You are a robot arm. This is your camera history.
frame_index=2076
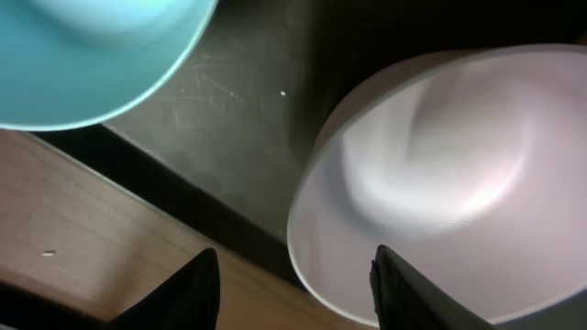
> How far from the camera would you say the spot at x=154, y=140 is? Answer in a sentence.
Along the camera's viewing axis, the spot at x=154, y=140 is 14 centimeters out.
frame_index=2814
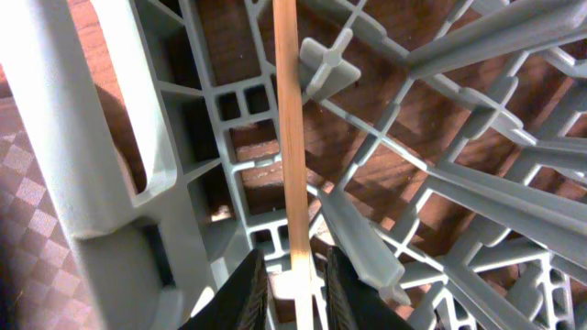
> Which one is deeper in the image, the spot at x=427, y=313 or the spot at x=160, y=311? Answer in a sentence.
Of the pair the spot at x=160, y=311 and the spot at x=427, y=313, the one farther out is the spot at x=427, y=313.
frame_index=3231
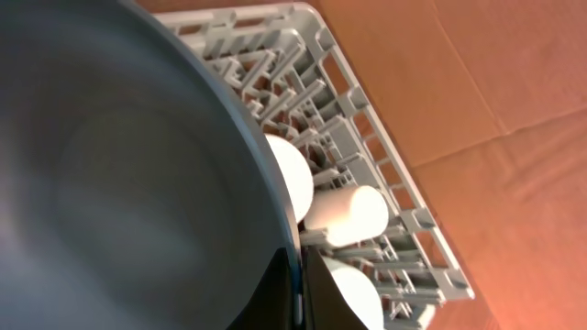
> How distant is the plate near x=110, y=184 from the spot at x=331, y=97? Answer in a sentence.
A straight line from the spot at x=331, y=97 to the plate near x=110, y=184 would be 34 centimeters long.
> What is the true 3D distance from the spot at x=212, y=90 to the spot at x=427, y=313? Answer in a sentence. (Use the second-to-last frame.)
The distance of the spot at x=212, y=90 from the spot at x=427, y=313 is about 16 centimeters.
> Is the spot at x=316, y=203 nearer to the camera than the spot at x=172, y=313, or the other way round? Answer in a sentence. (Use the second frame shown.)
The nearer to the camera, of the spot at x=172, y=313 and the spot at x=316, y=203, is the spot at x=172, y=313.
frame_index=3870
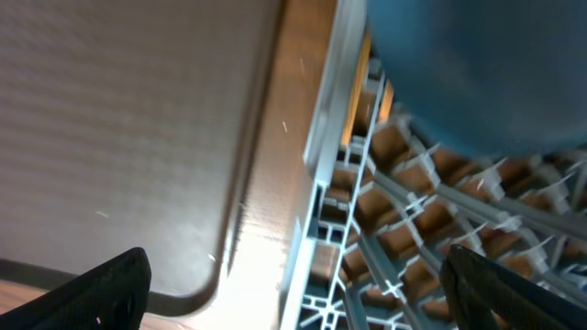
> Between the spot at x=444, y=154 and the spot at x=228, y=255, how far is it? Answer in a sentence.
The spot at x=228, y=255 and the spot at x=444, y=154 are 21 centimeters apart.
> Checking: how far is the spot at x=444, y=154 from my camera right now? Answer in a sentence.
The scene depth at the spot at x=444, y=154 is 25 centimeters.
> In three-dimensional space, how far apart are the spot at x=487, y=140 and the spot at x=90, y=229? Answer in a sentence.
The vector from the spot at x=487, y=140 to the spot at x=90, y=229 has a length of 33 centimeters.
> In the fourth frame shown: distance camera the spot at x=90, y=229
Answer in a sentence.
The camera is separated from the spot at x=90, y=229 by 28 centimeters.
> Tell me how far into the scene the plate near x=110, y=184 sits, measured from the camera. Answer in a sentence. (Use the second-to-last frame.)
Measured from the camera, the plate near x=110, y=184 is 14 centimeters away.
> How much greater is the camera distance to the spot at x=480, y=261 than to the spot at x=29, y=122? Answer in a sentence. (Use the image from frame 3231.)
The additional distance from the camera to the spot at x=480, y=261, beyond the spot at x=29, y=122, is 41 centimeters.
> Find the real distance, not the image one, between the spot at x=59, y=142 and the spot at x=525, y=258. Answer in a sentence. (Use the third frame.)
The straight-line distance between the spot at x=59, y=142 and the spot at x=525, y=258 is 62 centimeters.
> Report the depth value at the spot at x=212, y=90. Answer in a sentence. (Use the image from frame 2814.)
The scene depth at the spot at x=212, y=90 is 14 centimeters.
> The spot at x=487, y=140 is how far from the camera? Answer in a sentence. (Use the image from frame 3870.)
The spot at x=487, y=140 lies at roughly 17 centimeters from the camera.
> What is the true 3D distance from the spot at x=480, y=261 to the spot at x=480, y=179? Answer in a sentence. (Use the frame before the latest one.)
The vector from the spot at x=480, y=261 to the spot at x=480, y=179 has a length of 17 centimeters.
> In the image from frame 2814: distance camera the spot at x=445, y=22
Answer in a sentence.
By my estimate, the spot at x=445, y=22 is 13 centimeters from the camera.
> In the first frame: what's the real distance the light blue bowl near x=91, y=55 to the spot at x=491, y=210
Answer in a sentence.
The actual distance between the light blue bowl near x=91, y=55 and the spot at x=491, y=210 is close to 19 centimeters.
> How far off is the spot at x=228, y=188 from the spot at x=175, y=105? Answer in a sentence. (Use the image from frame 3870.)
The vector from the spot at x=175, y=105 to the spot at x=228, y=188 has a length of 9 centimeters.
